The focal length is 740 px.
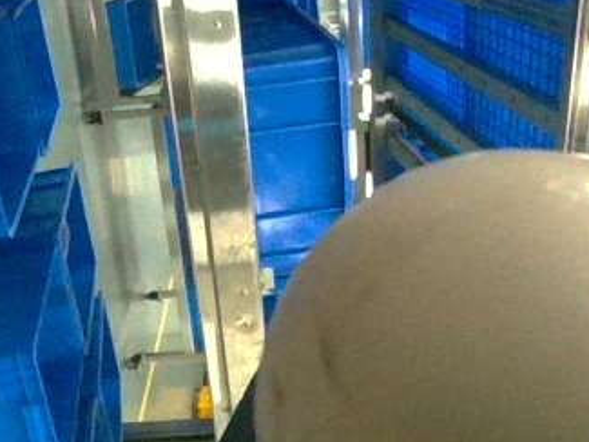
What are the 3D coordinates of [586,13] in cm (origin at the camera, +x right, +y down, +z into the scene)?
(38.8, -27.8, 97.7)

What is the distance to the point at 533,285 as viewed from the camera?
0.222 ft

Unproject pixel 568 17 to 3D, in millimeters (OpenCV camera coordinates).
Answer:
(402, -301, 1077)

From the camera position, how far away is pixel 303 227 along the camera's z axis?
3.696ft

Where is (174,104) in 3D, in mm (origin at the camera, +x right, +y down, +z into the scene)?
(-154, -150, 933)

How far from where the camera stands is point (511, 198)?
7.4cm

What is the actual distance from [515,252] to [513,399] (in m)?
0.014

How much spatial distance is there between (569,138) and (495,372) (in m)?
1.061

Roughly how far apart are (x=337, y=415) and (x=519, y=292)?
2.1cm

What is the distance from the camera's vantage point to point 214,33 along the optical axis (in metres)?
0.940

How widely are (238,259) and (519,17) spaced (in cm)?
61.6

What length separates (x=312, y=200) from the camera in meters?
1.107

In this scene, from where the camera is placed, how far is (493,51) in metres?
1.421

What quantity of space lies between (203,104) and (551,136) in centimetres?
63.0

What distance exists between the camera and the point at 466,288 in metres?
0.069

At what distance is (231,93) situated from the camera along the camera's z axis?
3.194 feet

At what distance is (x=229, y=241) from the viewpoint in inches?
42.17
